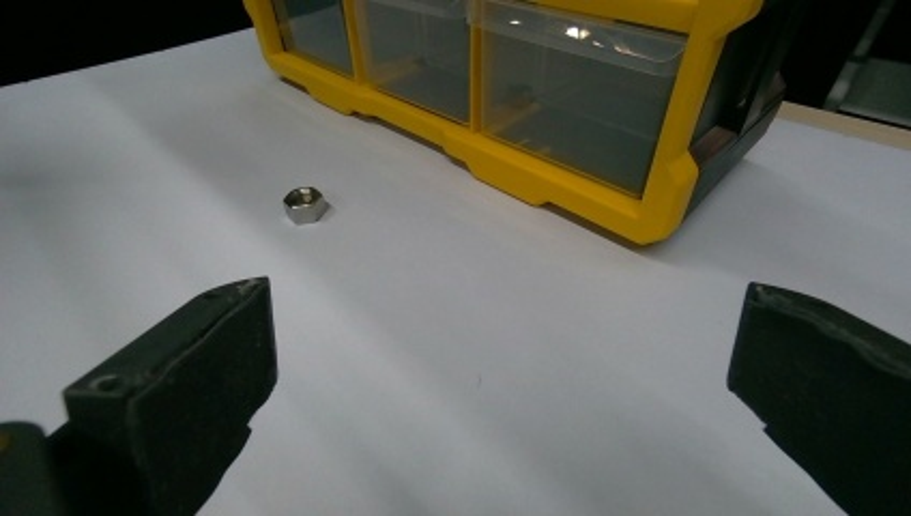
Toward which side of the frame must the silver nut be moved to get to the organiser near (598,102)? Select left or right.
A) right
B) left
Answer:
A)
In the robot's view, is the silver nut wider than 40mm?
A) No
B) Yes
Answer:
A)
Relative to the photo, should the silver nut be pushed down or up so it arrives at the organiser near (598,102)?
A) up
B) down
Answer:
A)
